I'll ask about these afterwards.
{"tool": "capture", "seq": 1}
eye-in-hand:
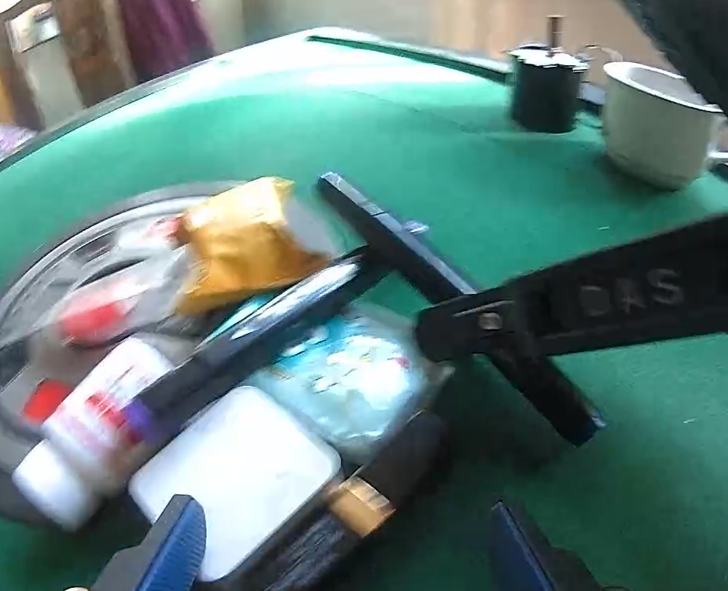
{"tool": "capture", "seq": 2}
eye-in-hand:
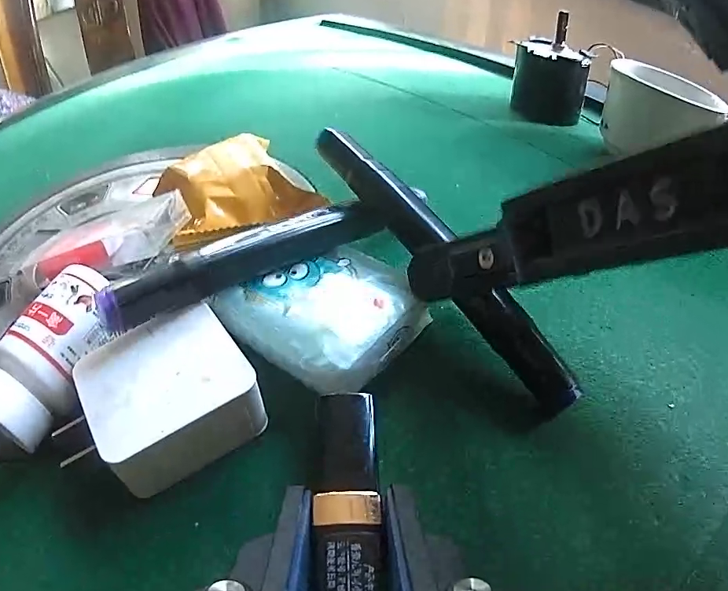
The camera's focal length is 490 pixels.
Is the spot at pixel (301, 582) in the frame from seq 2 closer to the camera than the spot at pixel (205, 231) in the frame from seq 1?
yes
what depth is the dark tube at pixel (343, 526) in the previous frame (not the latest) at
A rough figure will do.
about 113 millimeters
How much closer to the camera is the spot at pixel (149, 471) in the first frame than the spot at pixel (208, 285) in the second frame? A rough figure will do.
25 millimeters
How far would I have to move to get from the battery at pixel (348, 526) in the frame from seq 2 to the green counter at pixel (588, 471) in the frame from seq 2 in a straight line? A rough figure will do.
about 77 millimeters
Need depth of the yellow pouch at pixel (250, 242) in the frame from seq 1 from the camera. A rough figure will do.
about 189 millimeters
